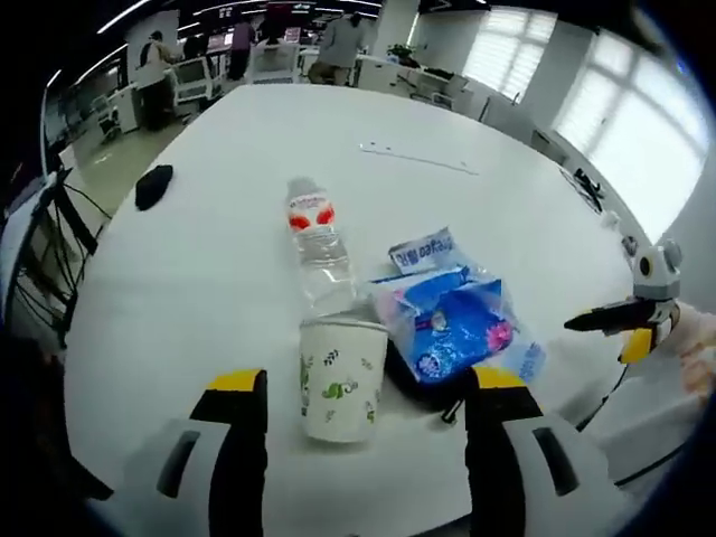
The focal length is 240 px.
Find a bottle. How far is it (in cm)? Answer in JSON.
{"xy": [319, 257], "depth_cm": 22.1}
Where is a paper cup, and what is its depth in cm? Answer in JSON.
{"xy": [341, 349], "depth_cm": 14.3}
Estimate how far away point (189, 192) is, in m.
0.276
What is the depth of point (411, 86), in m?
2.529
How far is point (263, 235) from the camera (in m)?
0.262
